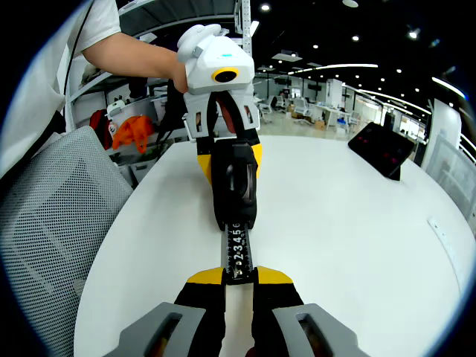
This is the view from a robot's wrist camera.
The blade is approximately 2.1 cm in width.
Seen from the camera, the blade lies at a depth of 11.8 cm.
